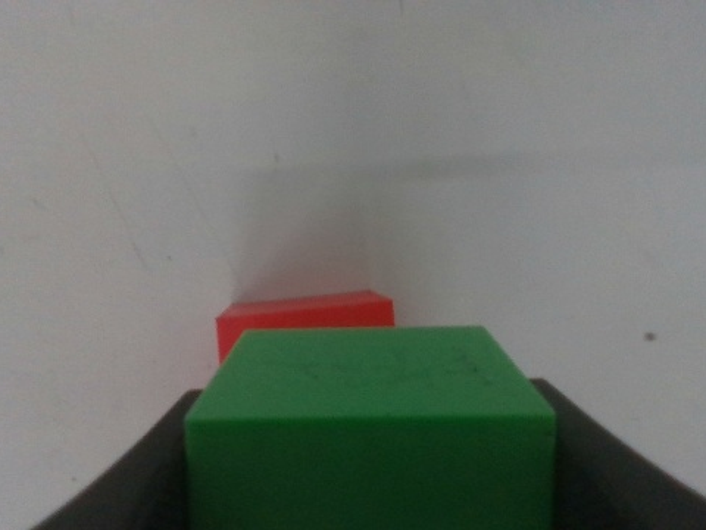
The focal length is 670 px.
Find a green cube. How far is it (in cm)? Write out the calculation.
Position in the image: (378, 427)
Endpoints: (186, 428), (555, 428)
Apparent size = 555 − 186 = 369 px
True size ≈ 5.4 cm
Distance from the camera = focal length × true size ÷ apparent size = 670 × 5.4 ÷ 369 = 9.8 cm
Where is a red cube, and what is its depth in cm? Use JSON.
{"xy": [349, 309], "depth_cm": 20.7}
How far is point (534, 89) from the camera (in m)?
0.249
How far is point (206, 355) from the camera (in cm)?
23.3
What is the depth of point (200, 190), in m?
0.233
